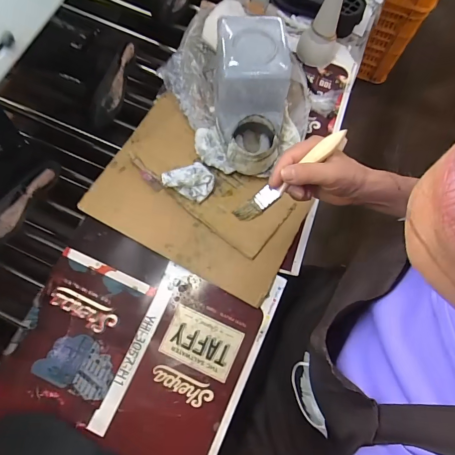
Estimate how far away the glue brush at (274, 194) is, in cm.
38.0
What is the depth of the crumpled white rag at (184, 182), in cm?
52.1
